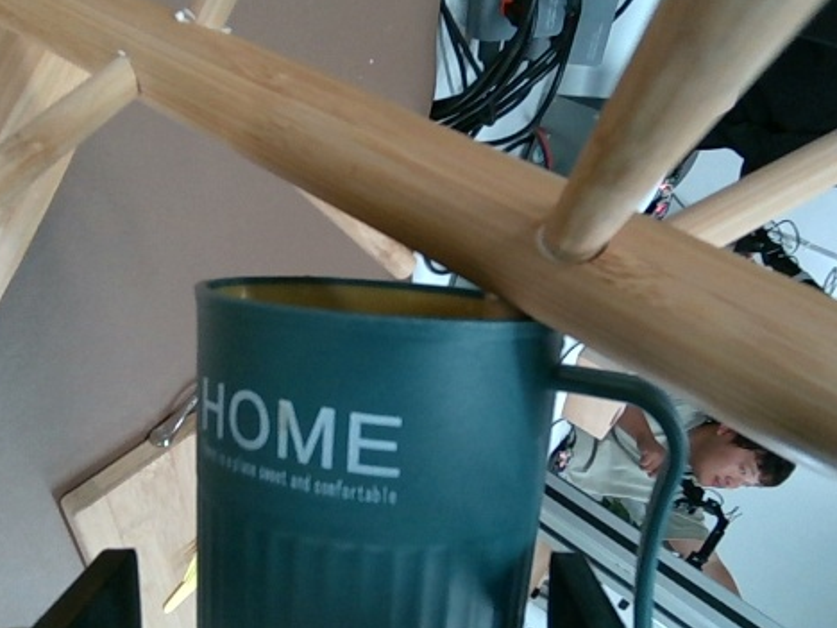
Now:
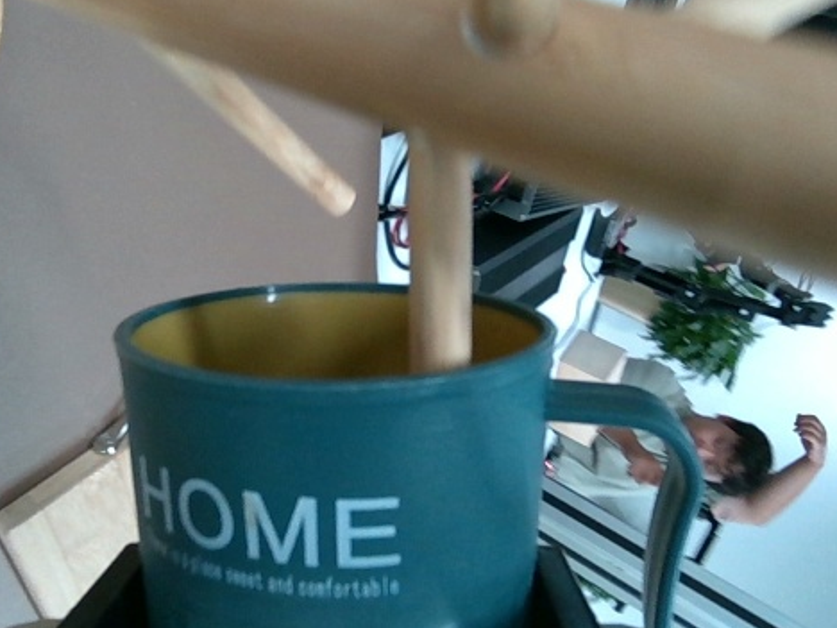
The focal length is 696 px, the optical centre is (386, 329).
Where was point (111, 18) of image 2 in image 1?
[244, 153]
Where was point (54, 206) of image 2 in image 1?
[132, 229]
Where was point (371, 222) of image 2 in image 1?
hidden
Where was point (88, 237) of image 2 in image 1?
[158, 254]
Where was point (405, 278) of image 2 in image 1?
[436, 283]
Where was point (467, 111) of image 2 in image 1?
[536, 292]
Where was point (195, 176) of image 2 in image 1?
[254, 197]
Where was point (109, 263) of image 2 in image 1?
[175, 277]
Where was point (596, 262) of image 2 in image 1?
hidden
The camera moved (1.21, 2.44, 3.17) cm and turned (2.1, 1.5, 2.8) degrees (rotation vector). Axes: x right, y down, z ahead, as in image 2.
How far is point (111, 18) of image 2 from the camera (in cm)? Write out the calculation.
Match in image 1: (244, 153)
Lens distortion: small
Corrected for the turn = (244, 153) rotated by (-2.1, -1.5, -2.8) degrees = (218, 186)
Parallax in y = 186 - 18 = 168 px
Pixels from centre = 186 - 329 = -143 px
Depth = (focal length * move down - pixels from centre * move ahead) / parallax = (696 * 2.44 - (-143) * 3.17) / 168 = (1698.24 - (-453.31)) / 168 = 2151.55 / 168 = 12.8 cm
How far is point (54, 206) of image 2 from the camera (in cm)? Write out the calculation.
Match in image 1: (132, 229)
Lens distortion: small
Corrected for the turn = (132, 229) rotated by (-2.1, -1.5, -2.8) degrees = (108, 267)
Parallax in y = 267 - 206 = 61 px
Pixels from centre = 267 - 329 = -62 px
Depth = (focal length * move down - pixels from centre * move ahead) / parallax = (696 * 2.44 - (-62) * 3.17) / 61 = (1698.24 - (-196.54)) / 61 = 1894.78 / 61 = 31.1 cm
